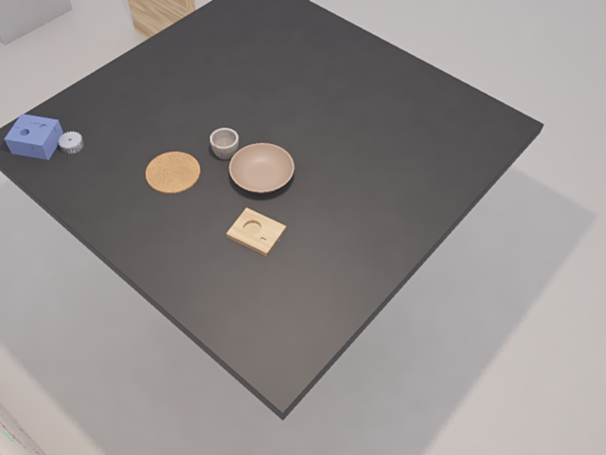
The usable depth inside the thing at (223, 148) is 41 mm.
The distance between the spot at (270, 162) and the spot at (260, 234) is 180 mm.
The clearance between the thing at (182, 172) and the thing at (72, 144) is 146 mm.
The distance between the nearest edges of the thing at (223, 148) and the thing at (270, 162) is 8 mm.
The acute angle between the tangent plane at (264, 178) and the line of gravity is 90°.
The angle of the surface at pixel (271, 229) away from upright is 90°.
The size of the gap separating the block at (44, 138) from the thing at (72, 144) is 7 mm.
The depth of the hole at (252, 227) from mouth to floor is 9 mm.
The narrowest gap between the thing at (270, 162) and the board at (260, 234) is 32 mm.
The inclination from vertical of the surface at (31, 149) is 0°.
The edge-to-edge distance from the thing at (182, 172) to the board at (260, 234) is 123 mm.
